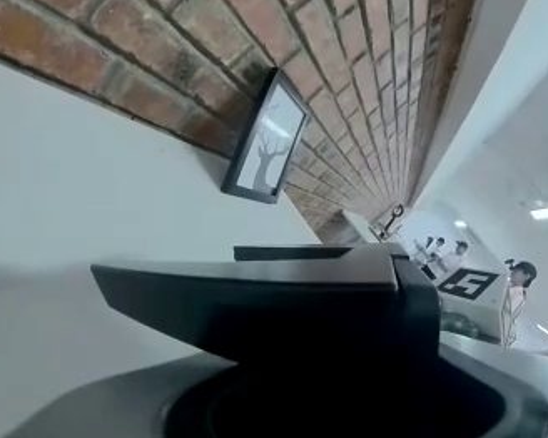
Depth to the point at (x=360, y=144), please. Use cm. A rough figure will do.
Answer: Roughly 80 centimeters
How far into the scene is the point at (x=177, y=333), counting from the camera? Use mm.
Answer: Roughly 91 millimeters
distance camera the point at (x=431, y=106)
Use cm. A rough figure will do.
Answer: Roughly 85 centimeters
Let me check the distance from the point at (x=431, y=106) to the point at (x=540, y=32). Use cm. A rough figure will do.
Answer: Roughly 52 centimeters
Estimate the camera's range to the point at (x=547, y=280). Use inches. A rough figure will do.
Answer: Roughly 103 inches
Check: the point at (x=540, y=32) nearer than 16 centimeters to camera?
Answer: No
